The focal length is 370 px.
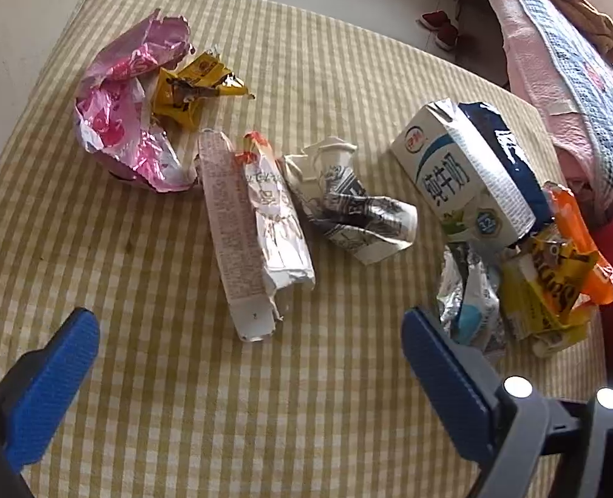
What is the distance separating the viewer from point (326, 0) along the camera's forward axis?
119.3 centimetres

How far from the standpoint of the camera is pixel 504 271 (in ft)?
0.784

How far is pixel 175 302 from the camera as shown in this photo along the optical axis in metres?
0.179

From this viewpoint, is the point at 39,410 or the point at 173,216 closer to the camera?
the point at 39,410

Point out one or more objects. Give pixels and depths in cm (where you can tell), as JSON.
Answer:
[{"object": "long white wrapper", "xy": [255, 237]}, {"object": "yellow checked table", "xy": [194, 432], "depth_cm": 15.9}, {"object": "milk carton", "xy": [455, 177], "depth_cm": 23.8}, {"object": "crumpled paper cup", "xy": [352, 201], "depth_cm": 19.7}, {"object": "small yellow packet", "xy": [191, 92], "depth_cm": 19.4}, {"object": "pink foil wrapper", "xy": [124, 110], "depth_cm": 18.9}]

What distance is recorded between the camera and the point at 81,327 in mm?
95

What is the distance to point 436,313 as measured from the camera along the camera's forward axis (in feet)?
0.768

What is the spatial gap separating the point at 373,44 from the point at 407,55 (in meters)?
0.042

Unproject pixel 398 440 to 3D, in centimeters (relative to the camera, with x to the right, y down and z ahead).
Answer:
(5.6, 11.1, 19.3)

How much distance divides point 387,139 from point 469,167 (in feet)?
0.254

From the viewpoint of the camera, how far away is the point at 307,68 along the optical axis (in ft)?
0.925

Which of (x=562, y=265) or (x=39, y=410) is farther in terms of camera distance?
(x=562, y=265)

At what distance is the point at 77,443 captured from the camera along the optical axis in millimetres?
135

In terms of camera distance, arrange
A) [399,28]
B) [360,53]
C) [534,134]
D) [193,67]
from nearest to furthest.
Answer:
[193,67] → [360,53] → [534,134] → [399,28]

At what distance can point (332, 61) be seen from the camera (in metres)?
0.299

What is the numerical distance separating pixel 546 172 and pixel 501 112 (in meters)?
0.088

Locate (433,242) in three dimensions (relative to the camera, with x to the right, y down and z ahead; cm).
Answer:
(9.1, -0.3, 25.6)

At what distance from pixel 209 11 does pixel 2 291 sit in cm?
28.0
